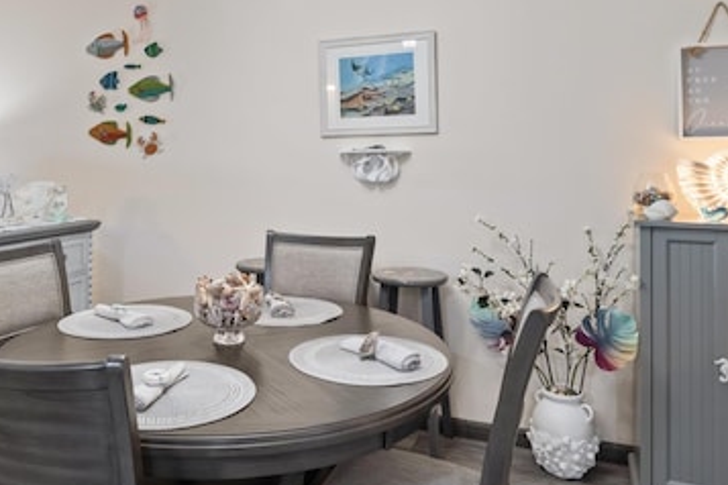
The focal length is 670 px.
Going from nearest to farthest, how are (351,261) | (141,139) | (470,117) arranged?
(351,261)
(470,117)
(141,139)

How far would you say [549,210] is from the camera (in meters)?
3.02

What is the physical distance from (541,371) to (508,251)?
52cm

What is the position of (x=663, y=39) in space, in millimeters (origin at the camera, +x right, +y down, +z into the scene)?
(1201, -831, 2797)

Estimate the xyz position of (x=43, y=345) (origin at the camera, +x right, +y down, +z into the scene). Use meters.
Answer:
(-0.89, 0.29, 1.82)

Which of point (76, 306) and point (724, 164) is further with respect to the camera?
point (76, 306)

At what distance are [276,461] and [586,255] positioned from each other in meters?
2.02

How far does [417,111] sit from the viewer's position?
3.13 meters

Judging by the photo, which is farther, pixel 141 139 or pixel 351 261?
pixel 141 139

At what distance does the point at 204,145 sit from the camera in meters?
3.50

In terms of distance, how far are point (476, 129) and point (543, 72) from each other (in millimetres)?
372

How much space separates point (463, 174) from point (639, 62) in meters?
0.85

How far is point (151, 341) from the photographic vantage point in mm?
1899

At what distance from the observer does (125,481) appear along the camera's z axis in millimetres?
1108

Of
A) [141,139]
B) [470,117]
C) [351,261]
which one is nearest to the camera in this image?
[351,261]

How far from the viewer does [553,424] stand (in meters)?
2.84

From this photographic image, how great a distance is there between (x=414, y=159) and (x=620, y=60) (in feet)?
3.14

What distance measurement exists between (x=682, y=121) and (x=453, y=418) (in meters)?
1.61

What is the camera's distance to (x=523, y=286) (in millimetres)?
3040

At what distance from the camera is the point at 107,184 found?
3.73 meters

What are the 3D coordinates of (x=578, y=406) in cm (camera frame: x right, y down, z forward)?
(82, 63, 284)

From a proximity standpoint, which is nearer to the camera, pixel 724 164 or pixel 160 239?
pixel 724 164

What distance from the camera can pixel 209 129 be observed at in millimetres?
3477
